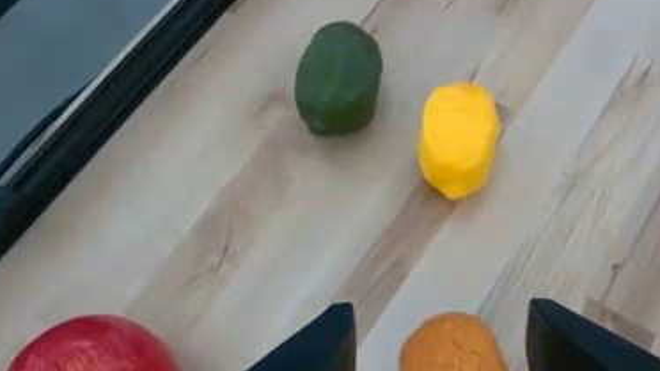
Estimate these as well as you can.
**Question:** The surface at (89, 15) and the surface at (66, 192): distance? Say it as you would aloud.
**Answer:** sixty inches

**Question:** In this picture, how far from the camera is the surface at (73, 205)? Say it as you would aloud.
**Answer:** sixteen inches

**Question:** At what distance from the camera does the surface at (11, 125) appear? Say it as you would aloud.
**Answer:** sixty-four inches

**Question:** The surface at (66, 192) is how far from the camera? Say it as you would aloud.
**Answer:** sixteen inches

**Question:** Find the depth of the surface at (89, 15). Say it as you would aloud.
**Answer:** sixty-nine inches

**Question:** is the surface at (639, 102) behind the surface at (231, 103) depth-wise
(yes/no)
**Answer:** no

